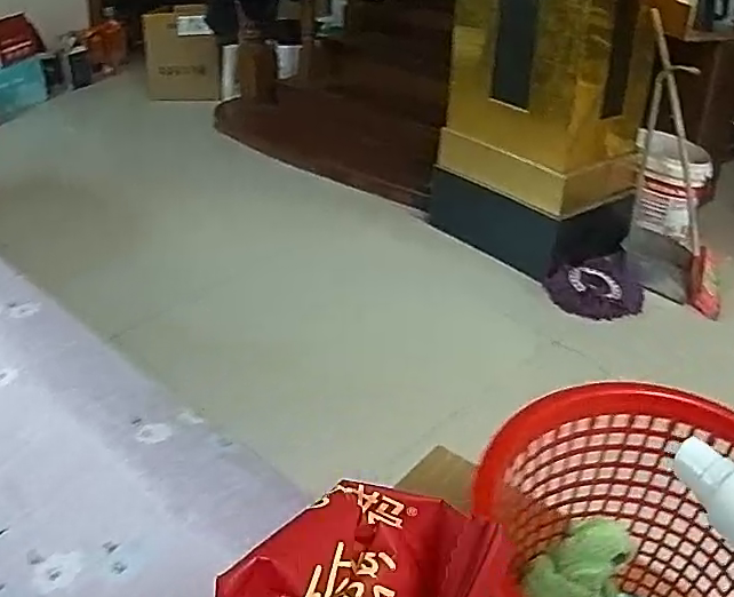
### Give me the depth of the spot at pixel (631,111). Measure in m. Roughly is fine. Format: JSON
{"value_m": 1.99}

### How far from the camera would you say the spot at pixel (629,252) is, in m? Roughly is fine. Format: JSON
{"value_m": 2.13}

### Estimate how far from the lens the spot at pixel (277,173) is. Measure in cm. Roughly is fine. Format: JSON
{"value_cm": 265}

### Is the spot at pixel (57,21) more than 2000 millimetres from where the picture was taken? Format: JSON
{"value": true}

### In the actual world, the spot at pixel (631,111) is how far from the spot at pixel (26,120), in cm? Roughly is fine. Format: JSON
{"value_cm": 307}

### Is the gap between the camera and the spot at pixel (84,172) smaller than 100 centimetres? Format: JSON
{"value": false}

